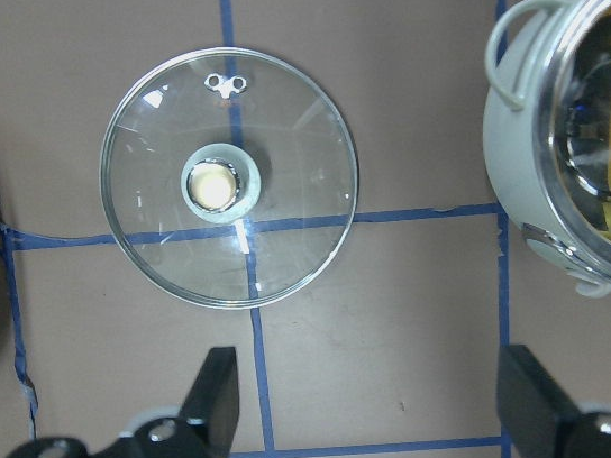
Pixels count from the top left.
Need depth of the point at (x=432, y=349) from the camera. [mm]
503mm
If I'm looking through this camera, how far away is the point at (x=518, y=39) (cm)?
38.0cm
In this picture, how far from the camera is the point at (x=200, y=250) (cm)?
50.3cm
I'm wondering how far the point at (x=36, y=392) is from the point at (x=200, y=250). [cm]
22.7cm
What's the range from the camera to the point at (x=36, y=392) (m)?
0.538m
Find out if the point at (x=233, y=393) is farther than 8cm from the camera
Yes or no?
Yes
